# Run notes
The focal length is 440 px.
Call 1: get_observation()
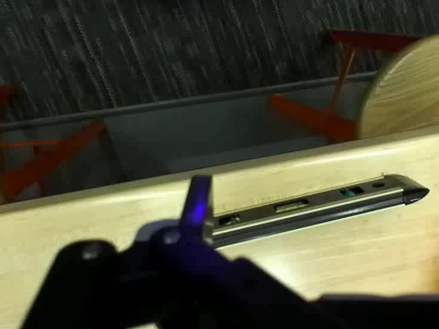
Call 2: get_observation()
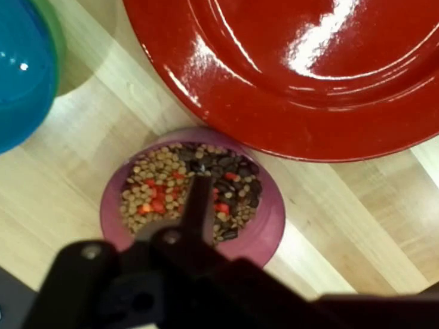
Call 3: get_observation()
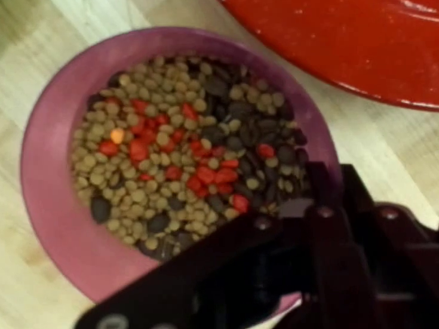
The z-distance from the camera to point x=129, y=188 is 18.9 cm.
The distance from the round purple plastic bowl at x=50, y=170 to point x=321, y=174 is 11.0 cm.
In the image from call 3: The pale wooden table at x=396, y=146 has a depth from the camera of 19.6 cm.
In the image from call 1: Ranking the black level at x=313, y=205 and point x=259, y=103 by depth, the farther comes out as point x=259, y=103.
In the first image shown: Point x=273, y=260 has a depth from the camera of 42.7 cm.
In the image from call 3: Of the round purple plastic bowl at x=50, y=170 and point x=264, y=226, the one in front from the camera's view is point x=264, y=226.
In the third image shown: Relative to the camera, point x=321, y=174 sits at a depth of 15.3 cm.
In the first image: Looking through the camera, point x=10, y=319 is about 43.1 cm away.
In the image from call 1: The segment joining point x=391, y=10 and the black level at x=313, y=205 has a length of 118.2 cm.
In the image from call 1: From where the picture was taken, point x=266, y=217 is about 38.2 cm away.
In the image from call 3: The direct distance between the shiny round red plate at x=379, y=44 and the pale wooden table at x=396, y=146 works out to 5.3 cm.
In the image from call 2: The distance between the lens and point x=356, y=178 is 31.5 cm.
